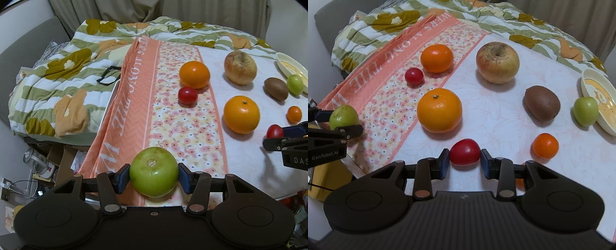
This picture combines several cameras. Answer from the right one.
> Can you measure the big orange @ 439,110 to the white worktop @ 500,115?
9.6 centimeters
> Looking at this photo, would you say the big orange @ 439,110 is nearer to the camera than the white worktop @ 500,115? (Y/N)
Y.
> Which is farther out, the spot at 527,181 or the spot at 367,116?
The spot at 367,116 lies farther out.
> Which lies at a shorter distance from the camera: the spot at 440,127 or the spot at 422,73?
The spot at 440,127 is closest.
